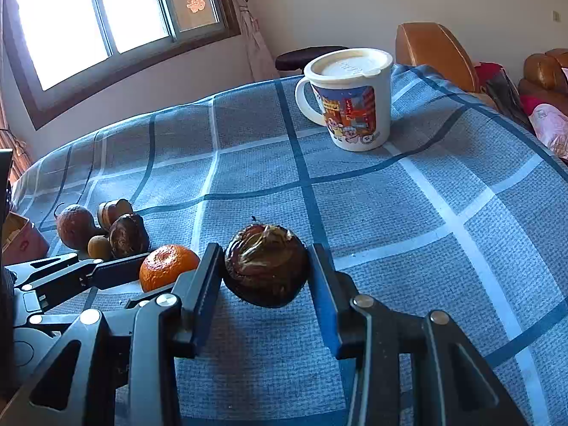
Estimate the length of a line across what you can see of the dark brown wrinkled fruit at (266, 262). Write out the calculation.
Actual span ≈ 3.6 cm
Opposite edges: (259, 306), (273, 224)
Span in pixels = √((273 − 259)² + (306 − 224)²) = 83 px
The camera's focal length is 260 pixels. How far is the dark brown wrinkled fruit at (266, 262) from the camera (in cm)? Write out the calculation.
Distance = focal length × actual span / span in pixels = 260 × 3.6 / 83 = 11.3 cm
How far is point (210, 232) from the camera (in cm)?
22.1
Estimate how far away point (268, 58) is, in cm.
221.7
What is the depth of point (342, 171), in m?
0.259
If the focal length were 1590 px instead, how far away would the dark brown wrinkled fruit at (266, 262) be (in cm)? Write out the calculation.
Distance = focal length × actual span / span in pixels = 1590 × 3.6 / 83 = 69.0 cm
